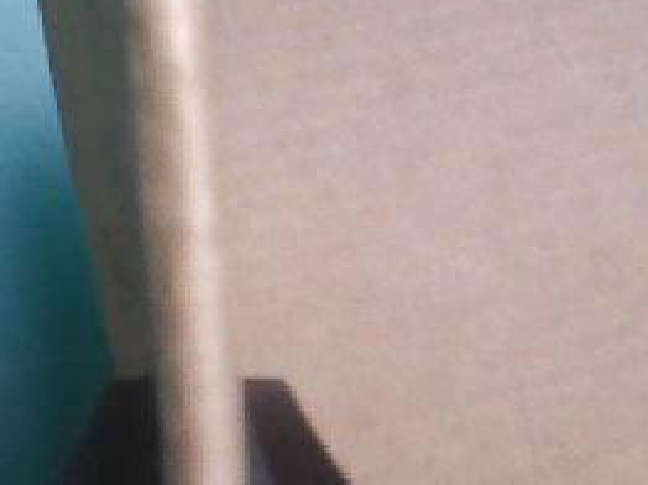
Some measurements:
I'd like the distance from the camera to point (33, 426).
(a) 74.0 cm
(b) 23.0 cm
(c) 12.9 cm
(d) 41.3 cm
(b)
How far is point (387, 270) from me, looking through this camera?
(a) 15.9 cm
(b) 29.9 cm
(c) 56.1 cm
(a)
I'd like the distance from the camera to point (436, 110).
(a) 15.8 cm
(b) 66.2 cm
(c) 32.3 cm
(a)
distance point (468, 387) and point (540, 92)
(a) 2.2 cm
(b) 3.9 cm
(c) 1.2 cm
(d) 7.0 cm
(b)
i need the depth for point (540, 92)
(a) 5.0 cm
(b) 7.3 cm
(c) 10.8 cm
(d) 16.0 cm
(d)
Distance of point (33, 426) relative to point (387, 270)?
(a) 14.8 cm
(b) 10.0 cm
(b)
What's the depth to point (426, 112)?
(a) 8.2 cm
(b) 30.1 cm
(c) 15.8 cm
(c)
What distance is point (518, 345) from the camera at?
(a) 16.3 cm
(b) 29.7 cm
(c) 54.1 cm
(d) 8.9 cm
(a)
